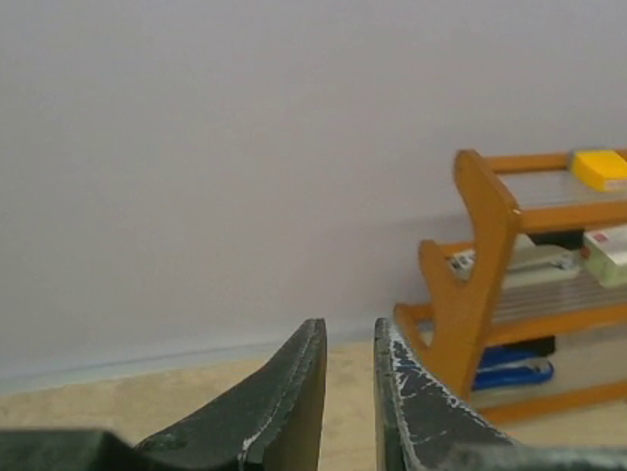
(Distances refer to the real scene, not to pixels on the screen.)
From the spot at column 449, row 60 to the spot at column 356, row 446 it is 16.3 in.
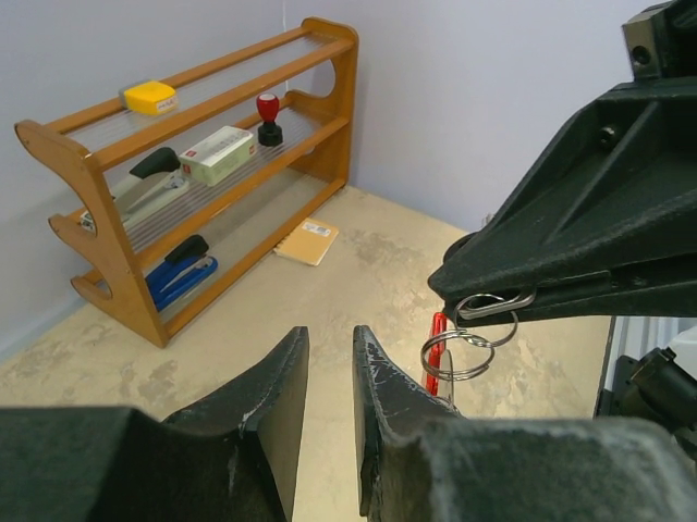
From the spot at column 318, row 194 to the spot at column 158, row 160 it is 13.7 in.
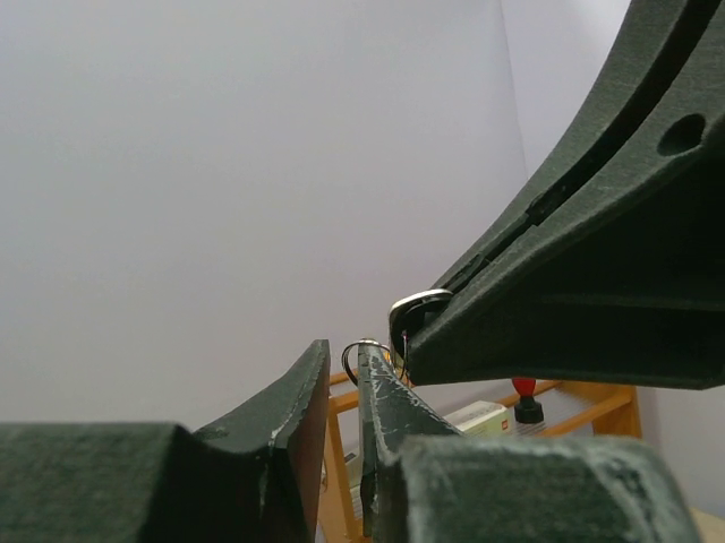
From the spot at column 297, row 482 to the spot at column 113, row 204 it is 22.4 in.
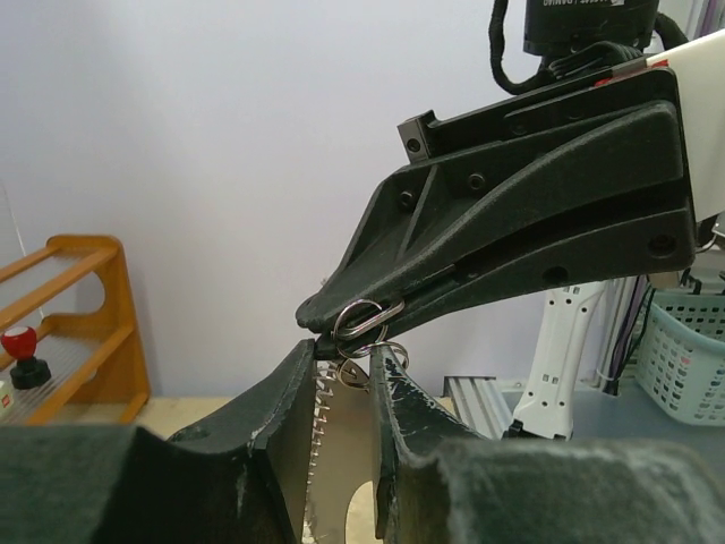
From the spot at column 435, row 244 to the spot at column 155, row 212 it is 27.3 in.
